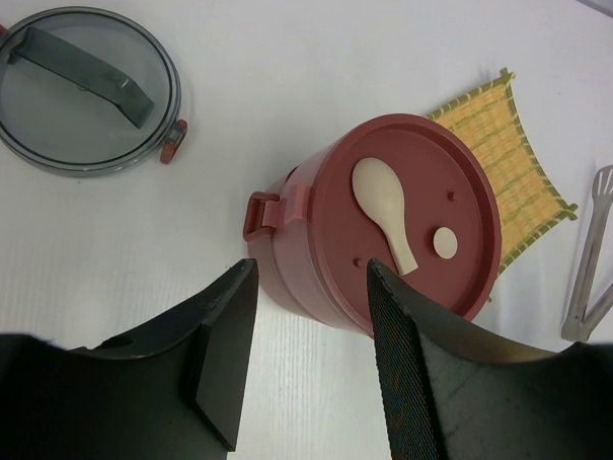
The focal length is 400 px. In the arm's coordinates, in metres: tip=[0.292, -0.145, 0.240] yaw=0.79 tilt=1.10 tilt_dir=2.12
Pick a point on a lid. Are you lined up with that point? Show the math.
Lid: pixel (80, 87)
Spot straight below the gripper: (206, 280)
Error right in the picture ≈ -0.110 m
Error up in the picture ≈ 0.147 m
Picture right, in the arm's axes = (cos(yaw), sin(yaw)) = (cos(0.79), sin(0.79)) = (0.704, 0.710)
Picture up, in the arm's axes = (-sin(yaw), cos(yaw)) = (-0.710, 0.704)
Move = error right · picture right + error up · picture up = -0.110 · (0.704, 0.710) + 0.147 · (-0.710, 0.704) = (-0.182, 0.025) m
Goal = tip + move = (0.292, -0.145) + (-0.182, 0.025) = (0.110, -0.120) m
Distance to move = √((-0.182)² + 0.025²) = 0.184 m
Lined up (within 0.02 m)? 0.184 ≥ 0.02, so no
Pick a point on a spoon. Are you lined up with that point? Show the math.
Spoon: pixel (377, 186)
Spot straight below the gripper: (206, 280)
Error right in the picture ≈ 0.071 m
Error up in the picture ≈ 0.053 m
Picture right, in the arm's axes = (cos(yaw), sin(yaw)) = (cos(0.79), sin(0.79)) = (0.704, 0.710)
Picture up, in the arm's axes = (-sin(yaw), cos(yaw)) = (-0.710, 0.704)
Move = error right · picture right + error up · picture up = 0.071 · (0.704, 0.710) + 0.053 · (-0.710, 0.704) = (0.012, 0.088) m
Goal = tip + move = (0.292, -0.145) + (0.012, 0.088) = (0.304, -0.057) m
Distance to move = √(0.012² + 0.088²) = 0.089 m
Lined up (within 0.02 m)? 0.089 ≥ 0.02, so no
